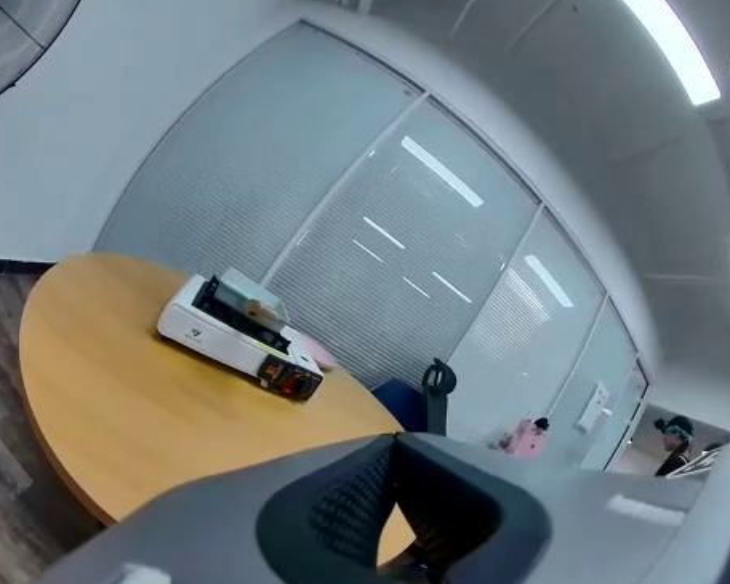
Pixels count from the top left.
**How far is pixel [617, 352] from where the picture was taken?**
Around 145.6 centimeters.

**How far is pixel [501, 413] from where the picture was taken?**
Around 132.2 centimeters.

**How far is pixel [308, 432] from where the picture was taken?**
Around 39.9 centimeters.

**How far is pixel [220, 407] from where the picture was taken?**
Around 31.8 centimeters.

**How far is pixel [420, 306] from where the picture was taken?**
Around 127.4 centimeters.

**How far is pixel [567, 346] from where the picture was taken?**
Around 138.6 centimeters.

